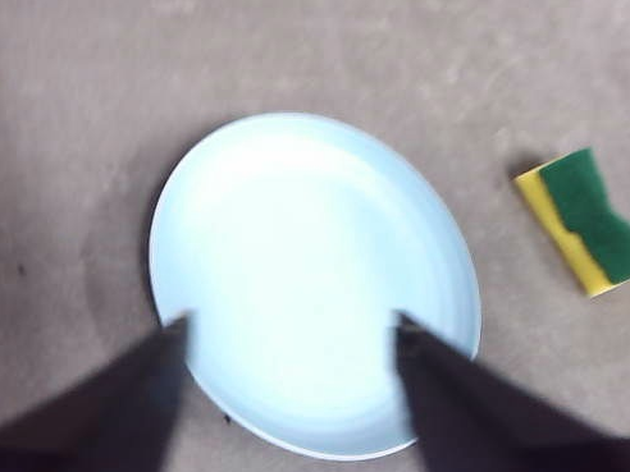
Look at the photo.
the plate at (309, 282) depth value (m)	0.339
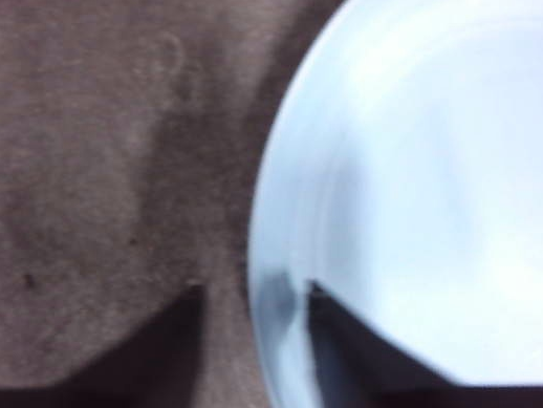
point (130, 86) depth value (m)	0.136
